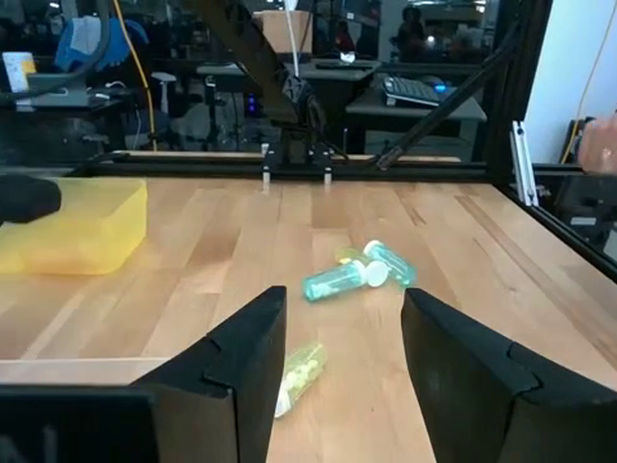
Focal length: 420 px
<question>Tell me the distance between the camera and the spot at pixel 471,381. No need to be exact. Write numbers in words.</question>
<answer>Three inches.</answer>
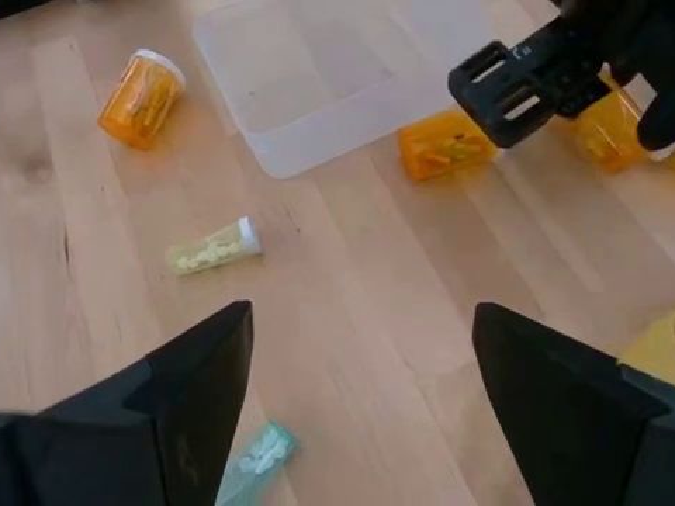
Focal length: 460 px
<question>Tell me the distance between the camera and the spot at pixel 97,301. No need to be exact. Write numbers in words.</question>
<answer>Twelve inches.</answer>
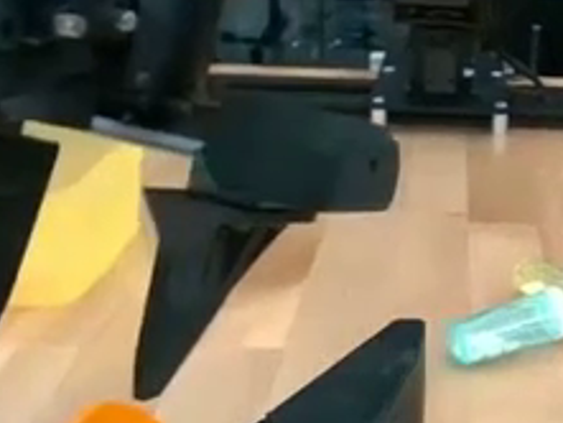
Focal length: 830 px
<question>Tell me the distance between the camera and the spot at pixel 47,75. No need to be exact. Write numbers in words.</question>
<answer>Nine inches.</answer>
